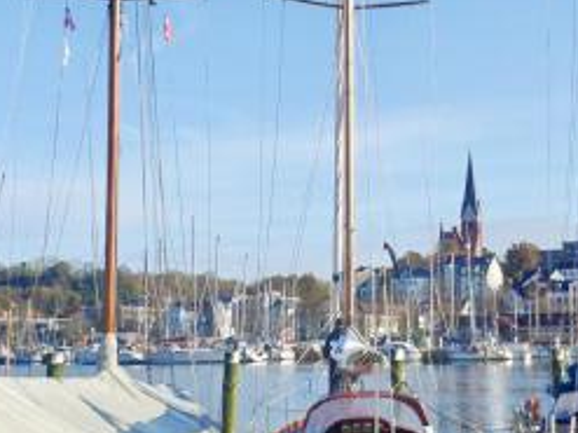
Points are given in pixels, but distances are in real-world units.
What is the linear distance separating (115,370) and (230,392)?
205 inches

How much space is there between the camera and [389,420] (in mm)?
18245

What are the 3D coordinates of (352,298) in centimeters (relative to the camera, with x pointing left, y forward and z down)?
(-152, 2509, 195)

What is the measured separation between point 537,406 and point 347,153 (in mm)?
7764

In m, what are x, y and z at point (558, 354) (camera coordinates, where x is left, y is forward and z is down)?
(-10.05, 38.76, 5.18)

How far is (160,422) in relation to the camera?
66.3 ft

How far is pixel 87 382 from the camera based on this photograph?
67.9 ft

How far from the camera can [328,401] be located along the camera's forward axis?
61.6 ft

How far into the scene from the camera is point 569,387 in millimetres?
23937

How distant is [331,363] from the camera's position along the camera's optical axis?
75.8ft

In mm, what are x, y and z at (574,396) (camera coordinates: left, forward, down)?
(-6437, 23378, 4079)

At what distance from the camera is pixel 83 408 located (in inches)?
735

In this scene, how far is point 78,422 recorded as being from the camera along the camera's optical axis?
1778 cm

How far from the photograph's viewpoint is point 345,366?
74.1 feet
